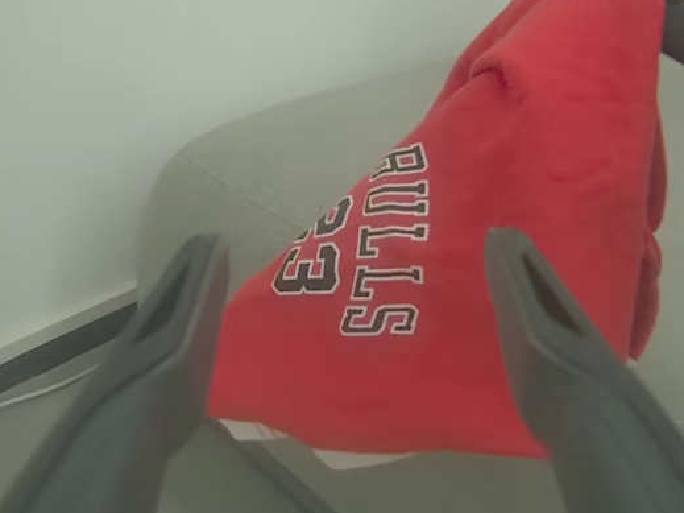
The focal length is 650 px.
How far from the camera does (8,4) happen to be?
0.58 meters

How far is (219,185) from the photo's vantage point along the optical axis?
60.3cm

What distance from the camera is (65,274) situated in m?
0.79

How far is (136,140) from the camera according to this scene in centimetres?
76.4

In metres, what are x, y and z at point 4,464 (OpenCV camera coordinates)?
(-0.362, 0.223, 0.723)

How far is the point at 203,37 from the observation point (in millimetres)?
757

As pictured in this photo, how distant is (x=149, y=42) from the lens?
70.7 centimetres

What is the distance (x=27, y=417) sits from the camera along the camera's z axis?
0.78 m

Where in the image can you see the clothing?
(498, 148)

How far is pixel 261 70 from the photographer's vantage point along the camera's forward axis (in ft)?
2.81
